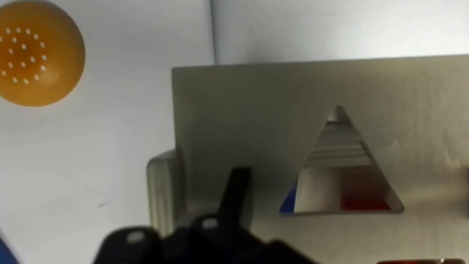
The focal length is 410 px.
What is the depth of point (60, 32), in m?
0.265
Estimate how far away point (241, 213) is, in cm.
12.8
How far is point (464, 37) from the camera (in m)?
0.265
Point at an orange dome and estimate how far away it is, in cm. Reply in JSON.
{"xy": [28, 44], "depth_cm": 25.9}
